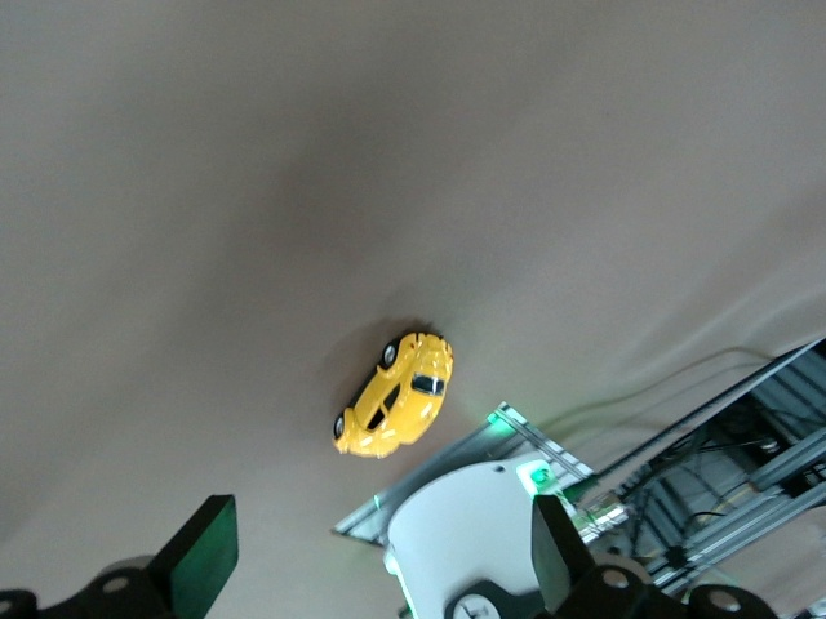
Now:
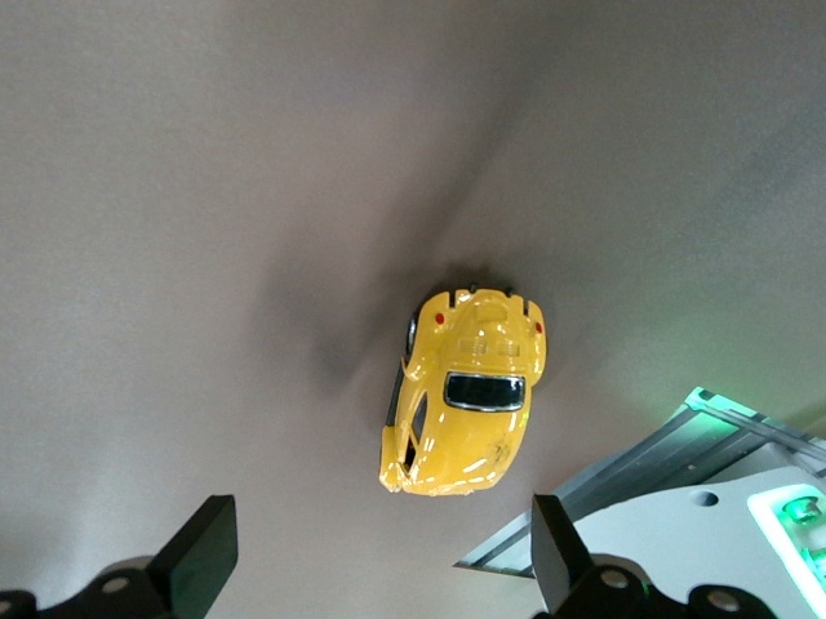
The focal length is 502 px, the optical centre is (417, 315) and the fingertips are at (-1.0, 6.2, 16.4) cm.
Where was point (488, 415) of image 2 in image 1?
[428, 398]
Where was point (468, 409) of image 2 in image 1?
[421, 393]
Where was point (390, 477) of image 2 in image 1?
[348, 438]
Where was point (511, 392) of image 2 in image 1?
[440, 387]
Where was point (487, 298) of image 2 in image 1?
[432, 339]
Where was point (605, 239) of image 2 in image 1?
[483, 318]
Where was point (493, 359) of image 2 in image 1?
[434, 369]
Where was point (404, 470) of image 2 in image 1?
[367, 429]
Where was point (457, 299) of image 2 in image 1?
[419, 337]
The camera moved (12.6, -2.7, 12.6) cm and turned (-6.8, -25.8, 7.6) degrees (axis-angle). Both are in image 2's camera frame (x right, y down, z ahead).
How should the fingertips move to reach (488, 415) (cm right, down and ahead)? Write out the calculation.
Match in image 1: (428, 398)
Lens distortion: small
With the camera's turn undone = (428, 398) rotated by (6.8, 25.8, -7.6) degrees = (680, 325)
Disparity in x = 680 - 488 = 192 px
Pixels from centre = 680 - 417 = 263 px
Depth = (focal length × move right - pixels from centre × move ahead) / disparity = (502 × 12.6 - 263 × 12.6) / 192 = (6325.2 - 3313.8) / 192 = 3011.4 / 192 = 15.7 cm
Right of the camera = (x - centre x) × depth / focal length = (488 - 417) × 15.7 / 502 = 2.2 cm
Down from the camera = (y - centre y) × depth / focal length = (415 - 315) × 15.7 / 502 = 3.1 cm
From the fingertips = (right, down, depth) - fingertips = (2.2, 3.1, 15.7) - (-1.0, 6.2, 16.4) = (3.2, -3.1, -0.7) cm
Between the fingers? no
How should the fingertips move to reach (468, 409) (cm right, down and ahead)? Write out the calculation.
Match in image 1: (421, 393)
Lens distortion: small
With the camera's turn undone = (421, 393) rotated by (6.8, 25.8, -7.6) degrees = (671, 320)
Disparity in x = 671 - 468 = 203 px
Pixels from centre = 671 - 417 = 254 px
Depth = (focal length × move right - pixels from centre × move ahead) / disparity = (502 × 12.6 - 254 × 12.6) / 203 = (6325.2 - 3200.4) / 203 = 3124.8 / 203 = 15.4 cm
Right of the camera = (x - centre x) × depth / focal length = (468 - 417) × 15.4 / 502 = 1.6 cm
Down from the camera = (y - centre y) × depth / focal length = (409 - 315) × 15.4 / 502 = 2.9 cm
From the fingertips = (right, down, depth) - fingertips = (1.6, 2.9, 15.4) - (-1.0, 6.2, 16.4) = (2.6, -3.3, -1.0) cm
Between the fingers? no
